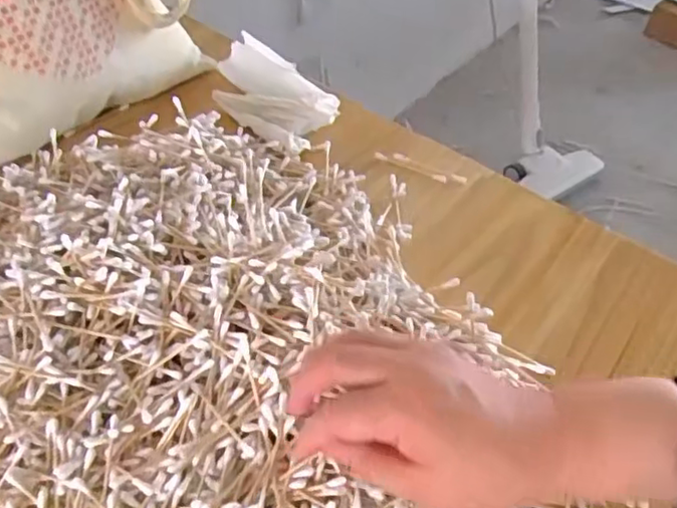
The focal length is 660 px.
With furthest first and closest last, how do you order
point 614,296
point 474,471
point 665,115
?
point 665,115
point 614,296
point 474,471

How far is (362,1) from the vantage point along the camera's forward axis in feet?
4.832

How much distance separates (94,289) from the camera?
0.433 m

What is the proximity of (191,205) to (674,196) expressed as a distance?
48.20 inches

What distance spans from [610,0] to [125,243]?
6.200ft

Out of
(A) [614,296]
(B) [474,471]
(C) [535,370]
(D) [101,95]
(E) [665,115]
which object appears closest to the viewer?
(B) [474,471]

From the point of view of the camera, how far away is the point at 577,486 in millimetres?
307

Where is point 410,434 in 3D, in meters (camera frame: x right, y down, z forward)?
(0.034, 0.086, 0.313)

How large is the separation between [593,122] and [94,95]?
47.30 inches

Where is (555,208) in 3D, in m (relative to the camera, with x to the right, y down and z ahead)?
(0.196, -0.041, 0.591)

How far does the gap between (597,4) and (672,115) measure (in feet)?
1.628

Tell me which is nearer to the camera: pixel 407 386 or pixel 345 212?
pixel 407 386

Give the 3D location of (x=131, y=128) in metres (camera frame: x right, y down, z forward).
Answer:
(-0.203, -0.124, 0.642)

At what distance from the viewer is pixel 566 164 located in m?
1.367

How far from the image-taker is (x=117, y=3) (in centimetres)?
59.5

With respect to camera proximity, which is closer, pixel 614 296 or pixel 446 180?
pixel 614 296

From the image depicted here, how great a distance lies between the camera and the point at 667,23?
173.3cm

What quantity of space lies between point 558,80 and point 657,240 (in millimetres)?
469

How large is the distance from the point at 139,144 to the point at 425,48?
1208mm

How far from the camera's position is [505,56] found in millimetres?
1561

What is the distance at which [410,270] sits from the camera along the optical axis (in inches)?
22.05

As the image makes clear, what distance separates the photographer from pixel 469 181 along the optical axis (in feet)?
2.017

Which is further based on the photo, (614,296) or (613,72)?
(613,72)
